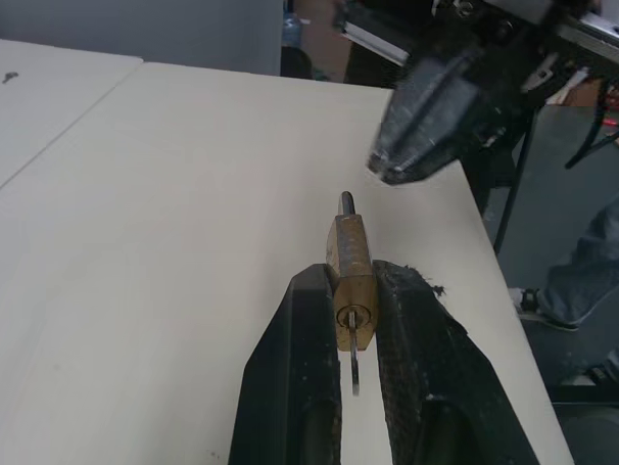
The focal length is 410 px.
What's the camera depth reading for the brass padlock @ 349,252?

3.8 in

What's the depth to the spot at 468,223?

12.7 in

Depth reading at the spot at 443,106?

4.3 in

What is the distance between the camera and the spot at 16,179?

12.6 in

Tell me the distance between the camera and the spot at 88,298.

9.3 in

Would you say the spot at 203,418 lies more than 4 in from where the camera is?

yes

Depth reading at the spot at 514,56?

4.6 in

